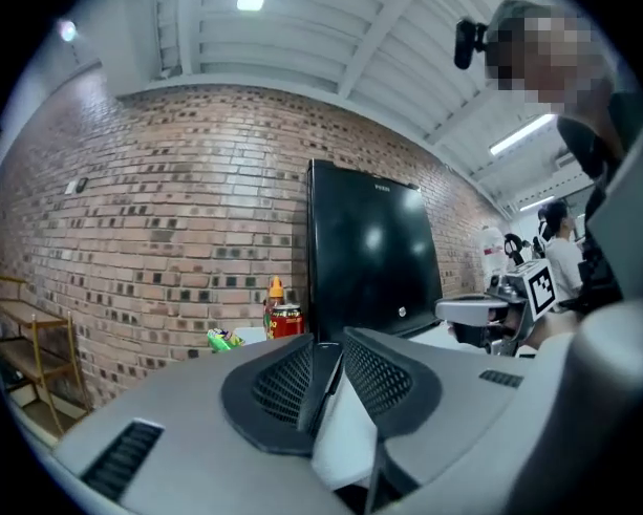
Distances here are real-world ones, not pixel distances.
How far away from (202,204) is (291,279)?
1.735 ft

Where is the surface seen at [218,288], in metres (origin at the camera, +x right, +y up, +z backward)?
(-0.412, -0.127, -0.570)

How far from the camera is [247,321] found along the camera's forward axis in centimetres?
58.5

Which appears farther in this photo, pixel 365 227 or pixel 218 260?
pixel 218 260

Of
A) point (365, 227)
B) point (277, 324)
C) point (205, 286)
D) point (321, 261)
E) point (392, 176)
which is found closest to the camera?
point (277, 324)

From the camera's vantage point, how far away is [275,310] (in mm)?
281

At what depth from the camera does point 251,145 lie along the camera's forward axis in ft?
2.422

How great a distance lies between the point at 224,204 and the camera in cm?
63.7

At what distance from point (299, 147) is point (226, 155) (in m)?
0.428

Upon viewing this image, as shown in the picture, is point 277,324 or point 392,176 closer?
point 277,324

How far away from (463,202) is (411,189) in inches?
77.25

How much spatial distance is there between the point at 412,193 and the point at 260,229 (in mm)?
624

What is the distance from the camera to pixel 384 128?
50.00 inches

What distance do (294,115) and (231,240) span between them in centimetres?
100.0

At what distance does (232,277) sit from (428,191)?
1.682 m

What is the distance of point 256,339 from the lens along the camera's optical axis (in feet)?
1.485

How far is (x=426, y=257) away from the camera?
1.377 ft

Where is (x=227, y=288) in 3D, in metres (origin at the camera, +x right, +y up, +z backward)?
(-0.379, -0.127, -0.581)

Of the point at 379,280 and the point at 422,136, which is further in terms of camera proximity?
the point at 422,136

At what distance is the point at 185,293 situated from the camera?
51.6 cm

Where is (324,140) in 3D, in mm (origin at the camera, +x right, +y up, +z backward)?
(16, 805, -932)

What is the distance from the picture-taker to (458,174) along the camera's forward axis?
181.2 cm

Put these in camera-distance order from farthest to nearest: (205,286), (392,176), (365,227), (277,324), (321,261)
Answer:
(392,176) → (205,286) → (365,227) → (321,261) → (277,324)
